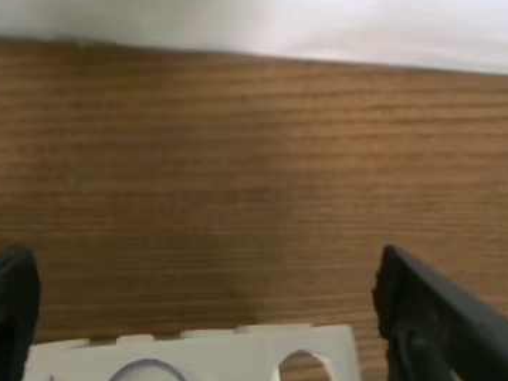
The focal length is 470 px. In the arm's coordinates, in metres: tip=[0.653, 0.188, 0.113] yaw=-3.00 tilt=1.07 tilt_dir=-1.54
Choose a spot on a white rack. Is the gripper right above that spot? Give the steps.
White rack: at (195, 353)
Spot straight below the gripper: (174, 315)
Gap right in the picture ≈ 0.001 m
Gap up in the picture ≈ -0.015 m
Picture right, in the arm's axes = (cos(yaw), sin(yaw)) = (cos(-3.00), sin(-3.00)) = (-0.990, -0.141)
Picture up, in the arm's axes = (-sin(yaw), cos(yaw)) = (0.141, -0.990)
Move = gap right · picture right + gap up · picture up = 0.001 · (-0.990, -0.141) + (-0.015) · (0.141, -0.990) = (-0.003, 0.015) m
New position = tip + move = (0.653, 0.188) + (-0.003, 0.015) = (0.650, 0.203) m
Distance to move = √((-0.003)² + 0.015²) = 0.015 m
Lined up (within 0.02 m)? 0.015 < 0.02, so yes
